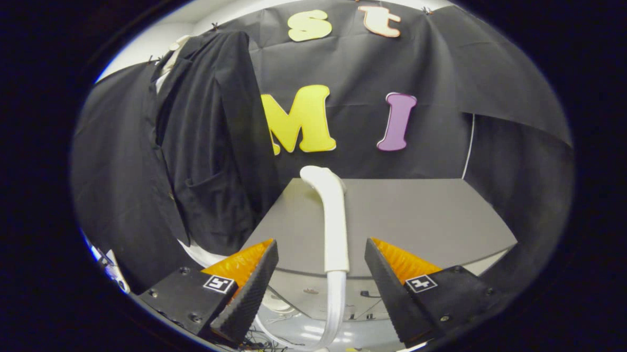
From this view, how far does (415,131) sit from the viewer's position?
0.651 m

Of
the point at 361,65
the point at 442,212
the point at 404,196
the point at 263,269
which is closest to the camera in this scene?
the point at 263,269

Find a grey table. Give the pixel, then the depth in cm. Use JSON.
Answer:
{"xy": [415, 215], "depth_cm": 29.2}

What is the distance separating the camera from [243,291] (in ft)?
0.214

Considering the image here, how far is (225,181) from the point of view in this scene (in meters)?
0.285

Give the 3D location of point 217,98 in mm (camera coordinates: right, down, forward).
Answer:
(-168, -153, 235)

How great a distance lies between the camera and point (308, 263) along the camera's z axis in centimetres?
22.1

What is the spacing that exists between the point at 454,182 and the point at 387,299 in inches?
19.55

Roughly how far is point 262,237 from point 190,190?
19.0 cm

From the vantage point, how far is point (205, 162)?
10.68 inches

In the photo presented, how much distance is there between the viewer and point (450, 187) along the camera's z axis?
37.0 centimetres

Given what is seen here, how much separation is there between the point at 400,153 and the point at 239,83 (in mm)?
708

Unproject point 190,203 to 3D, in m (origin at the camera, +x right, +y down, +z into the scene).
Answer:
(-0.280, 0.068, 0.314)

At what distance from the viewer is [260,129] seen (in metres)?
0.308

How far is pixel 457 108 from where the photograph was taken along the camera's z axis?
50.4cm

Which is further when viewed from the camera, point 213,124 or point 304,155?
point 304,155

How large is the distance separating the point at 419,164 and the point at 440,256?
2.115 feet

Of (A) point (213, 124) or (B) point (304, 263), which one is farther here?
(A) point (213, 124)
